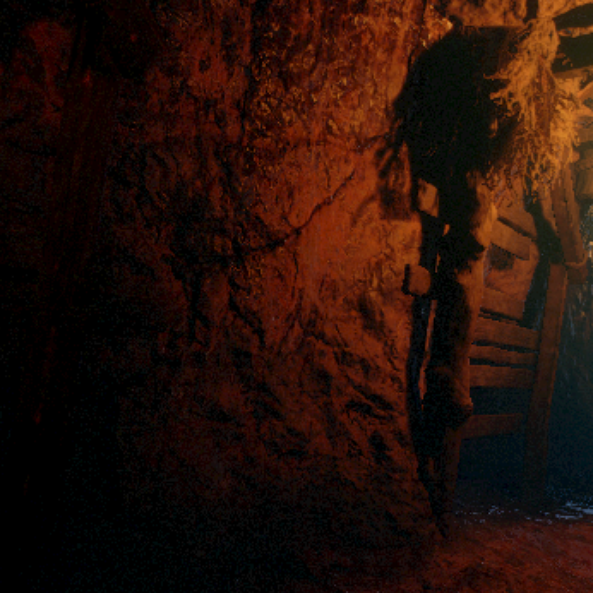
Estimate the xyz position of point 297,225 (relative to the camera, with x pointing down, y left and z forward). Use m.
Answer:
(-0.49, 0.02, 3.90)

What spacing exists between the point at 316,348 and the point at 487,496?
3722 mm

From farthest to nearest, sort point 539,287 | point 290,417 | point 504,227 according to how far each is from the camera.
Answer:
point 539,287 → point 504,227 → point 290,417

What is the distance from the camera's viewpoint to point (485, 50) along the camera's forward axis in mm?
4884

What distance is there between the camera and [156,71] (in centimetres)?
302

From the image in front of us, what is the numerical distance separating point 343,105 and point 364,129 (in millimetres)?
319

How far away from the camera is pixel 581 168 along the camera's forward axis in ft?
22.4

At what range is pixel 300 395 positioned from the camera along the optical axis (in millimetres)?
4375

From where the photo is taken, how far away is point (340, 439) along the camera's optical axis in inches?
184

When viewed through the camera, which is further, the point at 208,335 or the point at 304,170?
the point at 304,170

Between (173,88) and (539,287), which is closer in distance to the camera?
(173,88)

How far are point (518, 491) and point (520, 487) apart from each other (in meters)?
0.57

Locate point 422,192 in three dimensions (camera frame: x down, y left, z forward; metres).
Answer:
(-0.85, -1.01, 4.76)

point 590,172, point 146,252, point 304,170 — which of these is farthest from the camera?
point 590,172

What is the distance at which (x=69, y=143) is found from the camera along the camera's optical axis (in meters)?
2.15

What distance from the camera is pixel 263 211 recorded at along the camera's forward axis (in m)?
3.66

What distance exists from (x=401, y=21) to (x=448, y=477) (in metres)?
3.77

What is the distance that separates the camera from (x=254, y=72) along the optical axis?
3595mm

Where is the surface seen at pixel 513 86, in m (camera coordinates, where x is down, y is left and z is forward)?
(-1.63, -1.66, 4.59)

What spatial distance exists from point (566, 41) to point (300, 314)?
3.24 m

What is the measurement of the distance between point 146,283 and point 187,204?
1.81 ft

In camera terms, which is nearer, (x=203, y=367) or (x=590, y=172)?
(x=203, y=367)

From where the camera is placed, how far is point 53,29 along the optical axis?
8.34 ft
